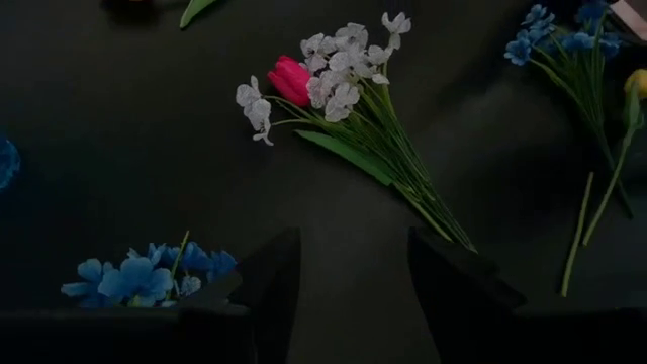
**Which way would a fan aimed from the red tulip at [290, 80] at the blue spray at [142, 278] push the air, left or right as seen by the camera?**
left

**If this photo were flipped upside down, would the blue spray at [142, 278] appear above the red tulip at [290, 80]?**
yes

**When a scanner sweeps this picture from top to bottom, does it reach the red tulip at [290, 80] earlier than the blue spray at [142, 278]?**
yes

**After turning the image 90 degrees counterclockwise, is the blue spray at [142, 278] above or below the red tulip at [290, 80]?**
below

